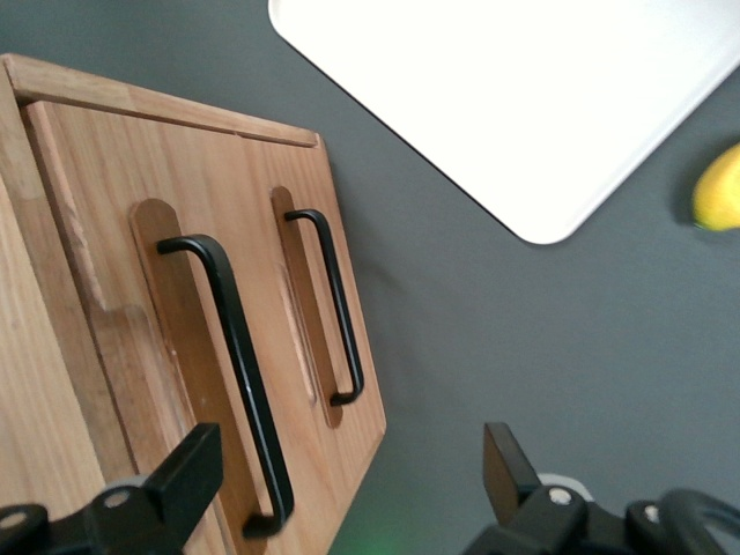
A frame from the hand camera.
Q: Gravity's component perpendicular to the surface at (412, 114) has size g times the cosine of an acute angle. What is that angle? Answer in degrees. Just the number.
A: 1
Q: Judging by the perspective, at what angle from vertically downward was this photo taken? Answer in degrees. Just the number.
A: 22
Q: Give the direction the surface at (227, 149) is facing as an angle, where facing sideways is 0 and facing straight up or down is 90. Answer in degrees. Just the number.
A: 3
